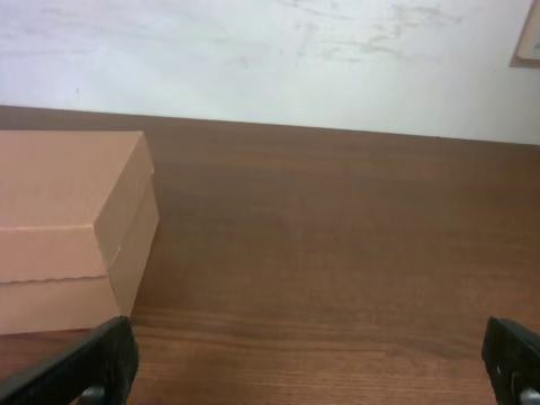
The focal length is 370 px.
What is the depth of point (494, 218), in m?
0.44
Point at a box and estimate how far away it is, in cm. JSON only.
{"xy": [57, 214], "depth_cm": 22.0}
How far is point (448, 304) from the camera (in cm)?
32.4
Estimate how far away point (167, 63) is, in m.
0.56
